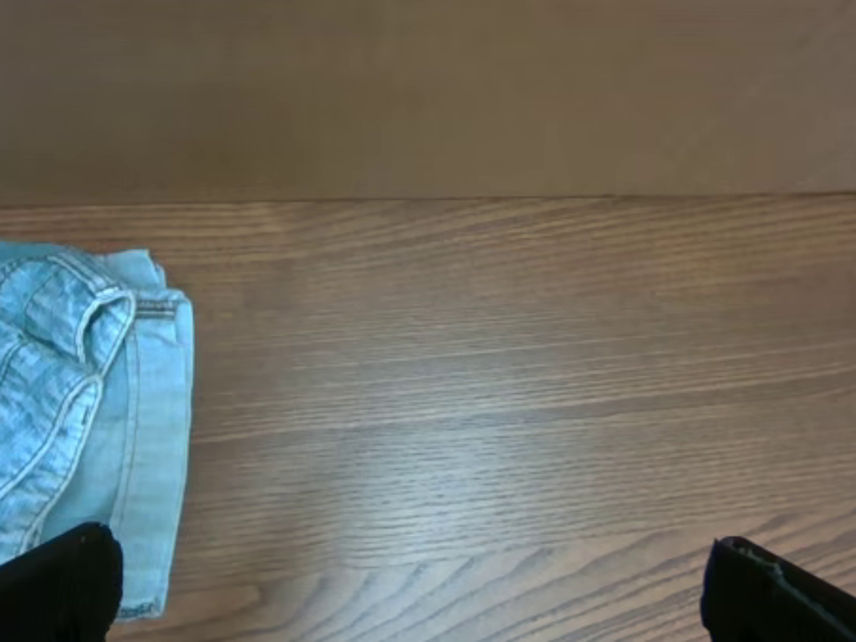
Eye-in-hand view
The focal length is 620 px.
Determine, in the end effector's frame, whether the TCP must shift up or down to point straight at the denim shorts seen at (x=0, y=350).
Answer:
down
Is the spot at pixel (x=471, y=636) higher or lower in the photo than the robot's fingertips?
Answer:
lower
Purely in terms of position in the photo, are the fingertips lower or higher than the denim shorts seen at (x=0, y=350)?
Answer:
lower
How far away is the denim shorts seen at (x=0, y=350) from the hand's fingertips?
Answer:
approximately 31.8 cm
